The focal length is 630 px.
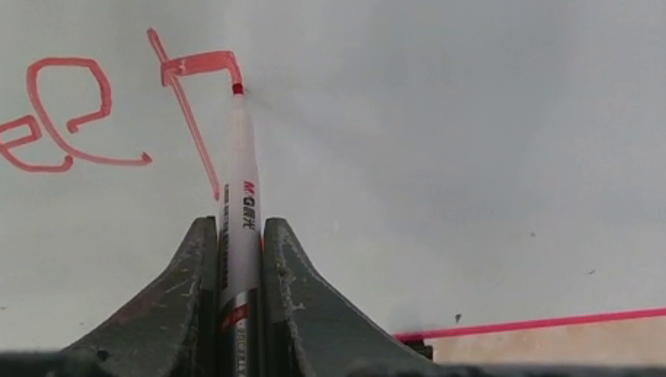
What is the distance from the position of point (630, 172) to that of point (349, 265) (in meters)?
0.111

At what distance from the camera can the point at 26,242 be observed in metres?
0.227

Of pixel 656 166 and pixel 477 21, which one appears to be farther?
pixel 656 166

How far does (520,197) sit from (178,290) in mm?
177

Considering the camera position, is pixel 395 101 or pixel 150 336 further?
pixel 395 101

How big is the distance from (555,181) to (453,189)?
37 millimetres

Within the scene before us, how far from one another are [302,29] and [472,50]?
0.051 metres

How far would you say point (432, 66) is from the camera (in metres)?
0.191

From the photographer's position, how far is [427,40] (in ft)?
0.602

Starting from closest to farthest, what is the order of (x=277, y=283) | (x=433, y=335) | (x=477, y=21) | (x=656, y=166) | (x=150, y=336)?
(x=150, y=336) < (x=277, y=283) < (x=477, y=21) < (x=656, y=166) < (x=433, y=335)

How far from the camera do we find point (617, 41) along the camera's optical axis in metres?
0.194

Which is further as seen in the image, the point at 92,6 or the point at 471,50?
the point at 471,50

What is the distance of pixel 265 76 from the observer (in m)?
0.185

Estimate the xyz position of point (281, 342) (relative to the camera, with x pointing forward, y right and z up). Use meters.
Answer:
(0.077, -0.006, -0.018)

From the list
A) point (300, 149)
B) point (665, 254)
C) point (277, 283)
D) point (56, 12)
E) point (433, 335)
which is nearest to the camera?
point (277, 283)

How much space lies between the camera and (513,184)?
237mm

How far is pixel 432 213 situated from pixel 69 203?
133 mm

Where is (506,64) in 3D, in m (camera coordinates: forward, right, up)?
(0.194, 0.052, 0.038)

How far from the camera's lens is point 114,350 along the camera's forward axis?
69 millimetres

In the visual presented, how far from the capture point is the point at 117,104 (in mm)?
185

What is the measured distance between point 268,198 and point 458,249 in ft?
0.280

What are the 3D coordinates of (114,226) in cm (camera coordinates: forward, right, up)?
(22.7, -8.1, -1.4)

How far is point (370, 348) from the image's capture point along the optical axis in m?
0.075
